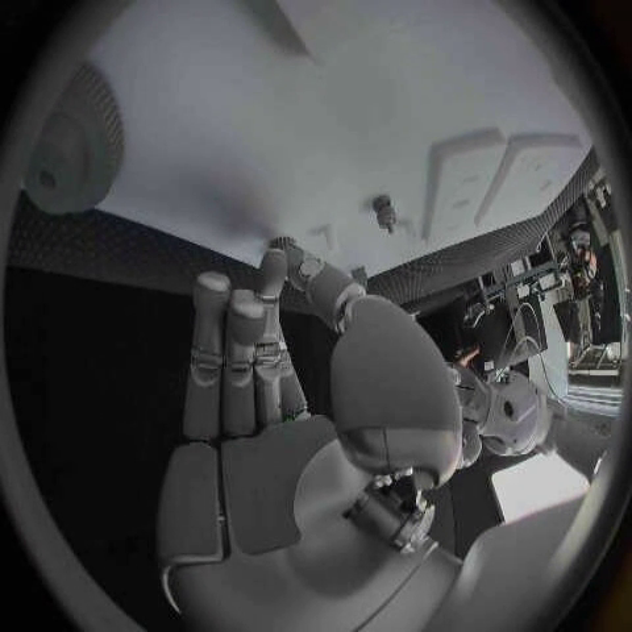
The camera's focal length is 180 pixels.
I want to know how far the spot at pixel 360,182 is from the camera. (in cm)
9.5
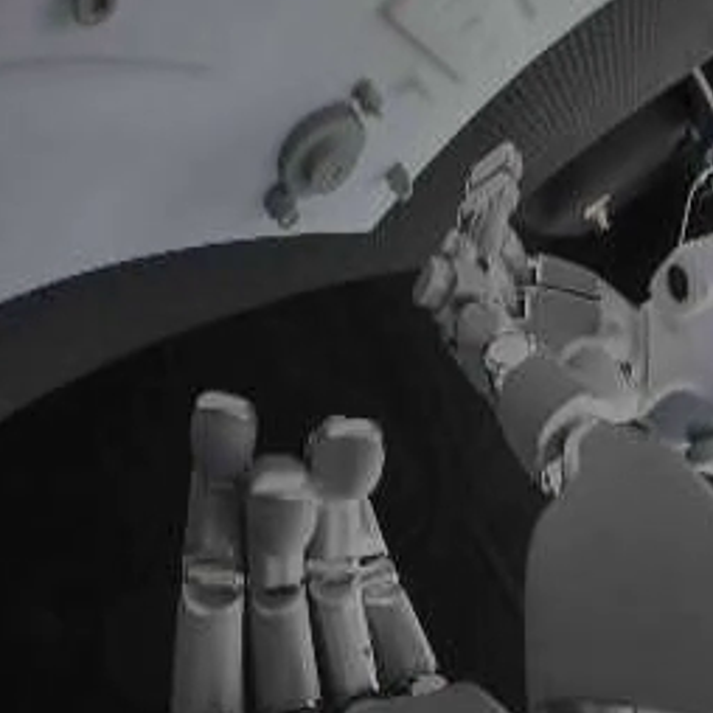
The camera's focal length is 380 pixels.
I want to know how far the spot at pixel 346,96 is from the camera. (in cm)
22.6
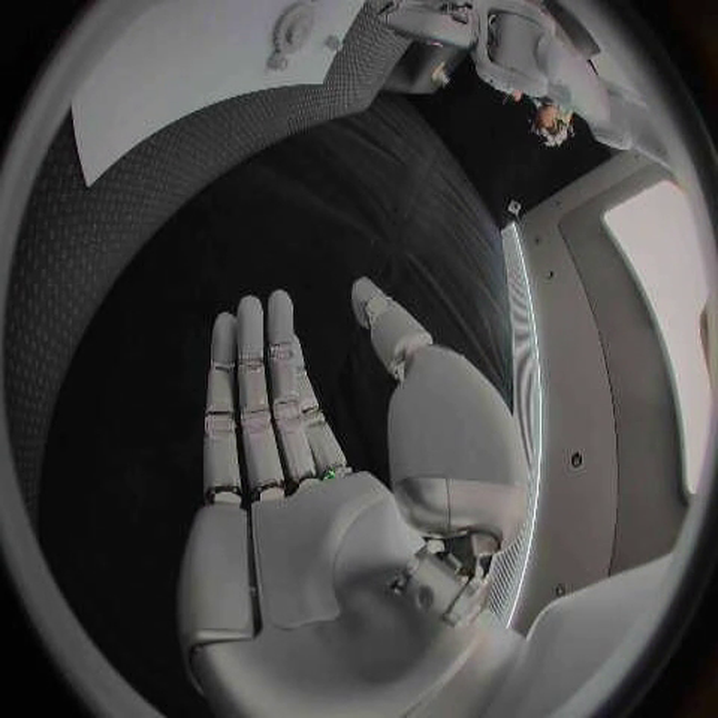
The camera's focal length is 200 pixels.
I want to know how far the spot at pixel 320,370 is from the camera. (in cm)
58.8
